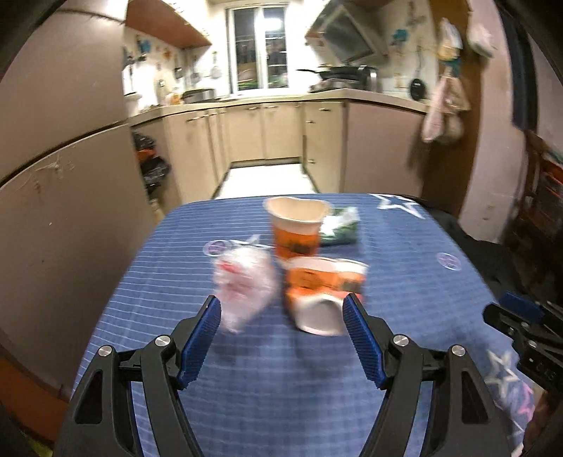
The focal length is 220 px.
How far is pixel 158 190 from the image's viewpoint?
933 mm

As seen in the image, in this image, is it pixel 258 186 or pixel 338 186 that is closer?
pixel 338 186

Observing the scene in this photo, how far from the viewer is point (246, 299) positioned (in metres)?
0.203

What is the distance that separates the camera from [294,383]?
164 millimetres

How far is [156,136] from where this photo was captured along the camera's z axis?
0.797 metres

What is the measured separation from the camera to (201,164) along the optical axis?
1.282m

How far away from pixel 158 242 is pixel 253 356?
0.281 metres

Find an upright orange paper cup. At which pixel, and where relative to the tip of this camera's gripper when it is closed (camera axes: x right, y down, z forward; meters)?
[297,225], offset (0.018, -0.049, 0.096)

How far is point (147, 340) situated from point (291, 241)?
209mm

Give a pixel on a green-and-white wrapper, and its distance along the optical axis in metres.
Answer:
(339,225), 0.321 metres

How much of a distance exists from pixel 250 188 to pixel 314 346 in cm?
178.4

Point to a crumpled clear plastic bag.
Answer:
[244,285]

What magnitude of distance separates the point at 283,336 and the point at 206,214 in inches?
12.14

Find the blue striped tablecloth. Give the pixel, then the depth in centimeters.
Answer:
[281, 379], 16.8 centimeters

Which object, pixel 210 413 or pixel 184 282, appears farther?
pixel 184 282

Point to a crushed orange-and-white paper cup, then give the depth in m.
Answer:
[324,291], 0.202 m

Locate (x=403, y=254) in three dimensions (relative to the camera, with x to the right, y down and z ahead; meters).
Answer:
(0.189, 0.025, 0.296)

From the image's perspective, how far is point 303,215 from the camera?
0.247 metres

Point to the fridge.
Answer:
(70,210)

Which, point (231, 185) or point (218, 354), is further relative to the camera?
point (231, 185)

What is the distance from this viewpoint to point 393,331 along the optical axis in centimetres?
19.6

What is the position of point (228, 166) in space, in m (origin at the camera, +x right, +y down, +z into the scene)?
(-0.570, -0.787, 2.199)

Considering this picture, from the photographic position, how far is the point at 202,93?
1730 millimetres
